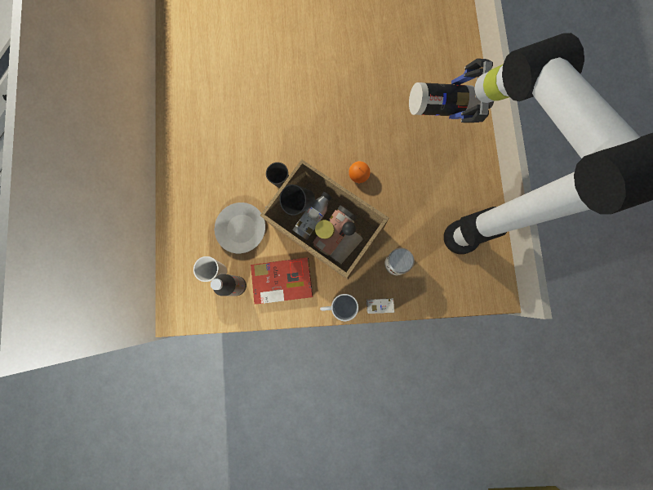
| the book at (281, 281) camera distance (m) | 1.104 |
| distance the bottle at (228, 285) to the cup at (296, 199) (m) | 0.313 |
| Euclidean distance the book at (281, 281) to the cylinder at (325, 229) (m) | 0.245 |
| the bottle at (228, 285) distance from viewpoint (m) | 0.995 |
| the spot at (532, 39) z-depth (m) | 1.858 |
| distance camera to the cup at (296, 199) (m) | 1.030 |
